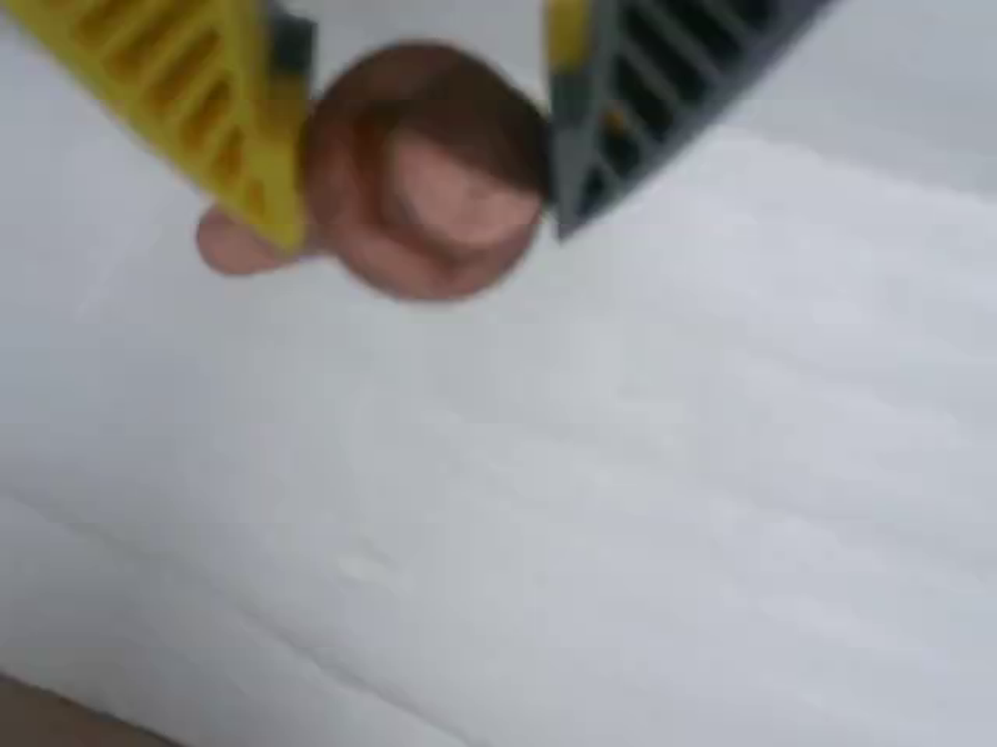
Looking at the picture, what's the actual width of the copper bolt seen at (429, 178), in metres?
Somewhere near 0.031 metres.
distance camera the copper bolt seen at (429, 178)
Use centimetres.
The copper bolt seen at (429, 178) sits about 8.7 centimetres away.
